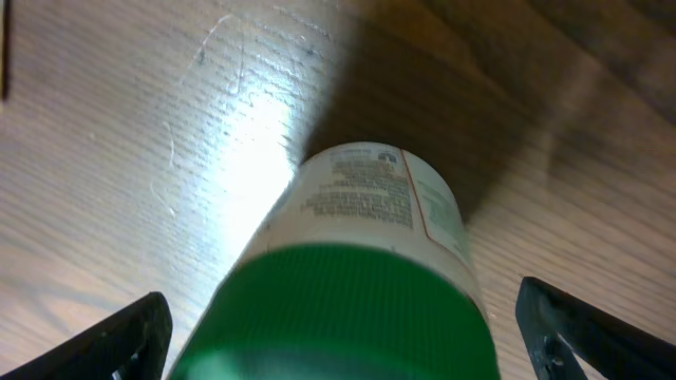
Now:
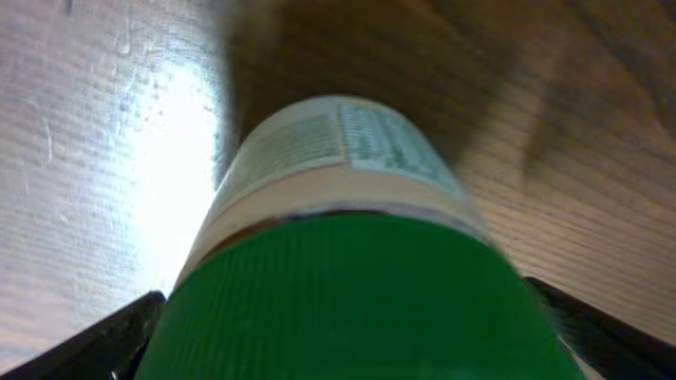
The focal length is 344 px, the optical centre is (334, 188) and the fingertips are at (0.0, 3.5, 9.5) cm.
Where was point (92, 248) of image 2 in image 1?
[188, 237]
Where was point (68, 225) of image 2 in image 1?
[173, 217]
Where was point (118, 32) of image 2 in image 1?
[231, 77]
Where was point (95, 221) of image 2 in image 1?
[193, 216]
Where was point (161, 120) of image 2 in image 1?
[251, 144]
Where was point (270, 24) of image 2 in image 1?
[345, 78]
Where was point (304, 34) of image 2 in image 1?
[371, 88]
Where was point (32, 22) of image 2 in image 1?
[175, 69]
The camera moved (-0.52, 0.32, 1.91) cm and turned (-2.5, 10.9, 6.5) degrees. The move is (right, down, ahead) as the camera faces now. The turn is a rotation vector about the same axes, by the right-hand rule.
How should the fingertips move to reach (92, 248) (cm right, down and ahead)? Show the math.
Same point in image 1: (188, 237)
Lens distortion: small, but the point shifts too little to triangulate reliably
Estimated depth ≈ 12.4 cm
Right of the camera ≈ -8.9 cm
Down from the camera ≈ 2.2 cm
From the fingertips = (right, down, depth) - fingertips = (-8.9, 2.2, 12.4) - (0.0, 3.5, 9.5) = (-8.9, -1.3, 2.9) cm
Would closing now pinch that exact spot? no
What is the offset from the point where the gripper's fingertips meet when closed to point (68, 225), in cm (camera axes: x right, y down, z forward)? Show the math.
Same point in image 1: (173, 217)
Lens distortion: small, but the point shifts too little to triangulate reliably
Estimated depth ≈ 11.9 cm
Right of the camera ≈ -9.4 cm
Down from the camera ≈ 1.3 cm
From the fingertips = (right, down, depth) - fingertips = (-9.4, 1.3, 11.9) - (0.0, 3.5, 9.5) = (-9.4, -2.2, 2.4) cm
Would closing now pinch that exact spot? no
